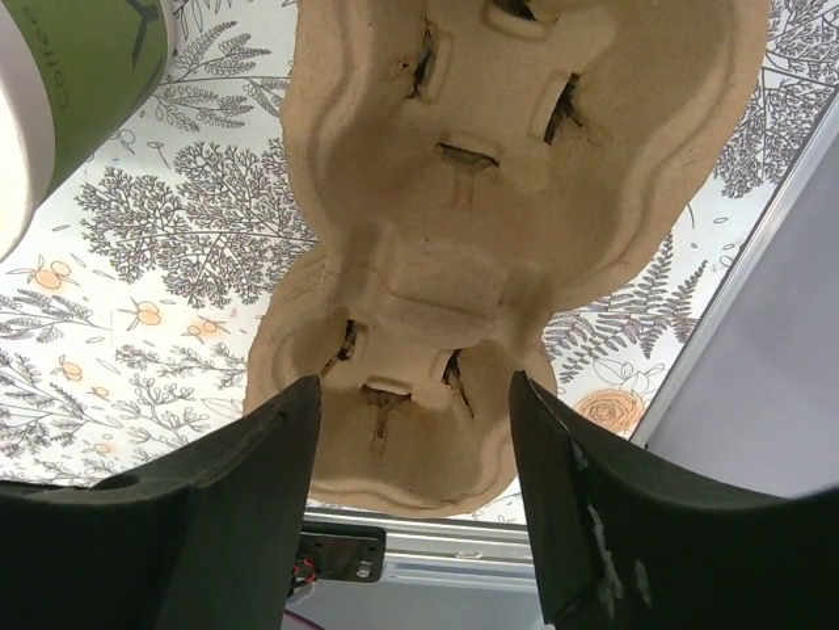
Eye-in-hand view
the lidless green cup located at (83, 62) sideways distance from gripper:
8cm to the left
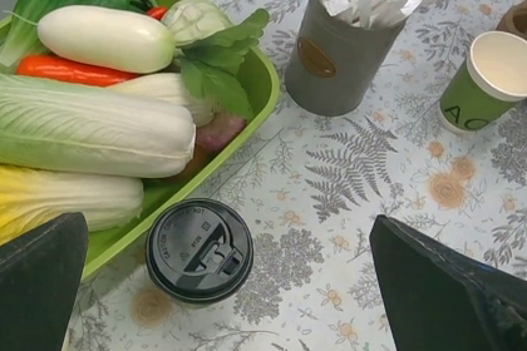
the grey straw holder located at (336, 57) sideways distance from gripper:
11cm to the right
